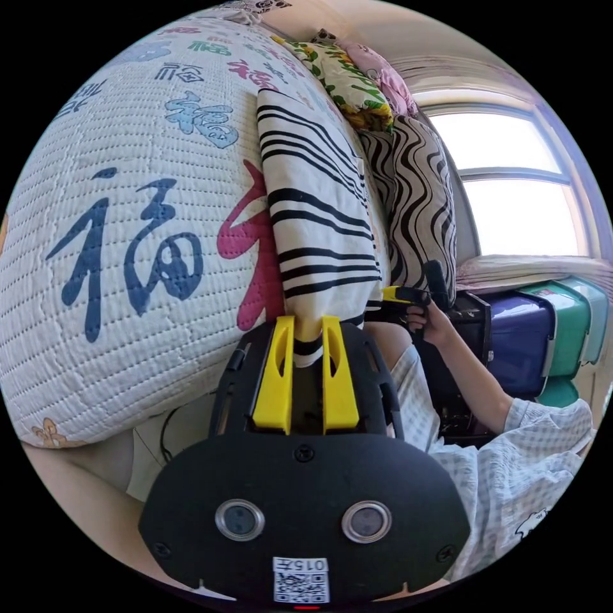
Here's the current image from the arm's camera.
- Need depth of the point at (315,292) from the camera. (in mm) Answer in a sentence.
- The point at (315,292) appears at a camera distance of 152 mm.
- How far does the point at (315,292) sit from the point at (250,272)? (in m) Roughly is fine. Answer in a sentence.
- In the real scene, the point at (250,272) and the point at (315,292) are separated by 0.06 m, point to point.
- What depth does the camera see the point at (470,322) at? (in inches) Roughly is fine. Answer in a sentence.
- In this image, the depth of the point at (470,322) is roughly 18 in.
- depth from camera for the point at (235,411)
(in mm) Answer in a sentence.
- The camera sees the point at (235,411) at a depth of 63 mm.
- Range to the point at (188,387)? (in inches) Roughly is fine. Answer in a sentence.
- Measured from the camera, the point at (188,387) is 4 in away.
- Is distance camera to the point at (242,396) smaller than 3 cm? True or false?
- False
